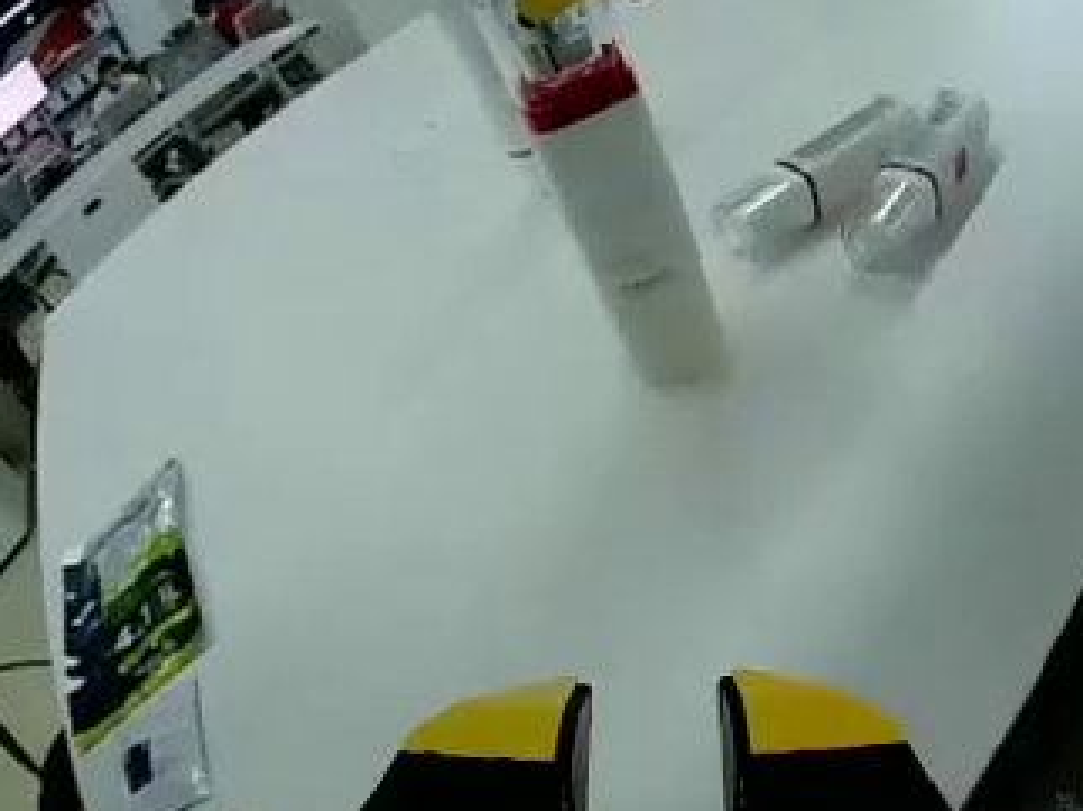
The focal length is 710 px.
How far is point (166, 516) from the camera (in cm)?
32.9
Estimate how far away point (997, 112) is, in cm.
35.2
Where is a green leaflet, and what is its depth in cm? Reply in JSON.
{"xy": [132, 610], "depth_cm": 28.3}
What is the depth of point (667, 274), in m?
0.250
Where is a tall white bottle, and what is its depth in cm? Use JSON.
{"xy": [633, 220], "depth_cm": 23.4}
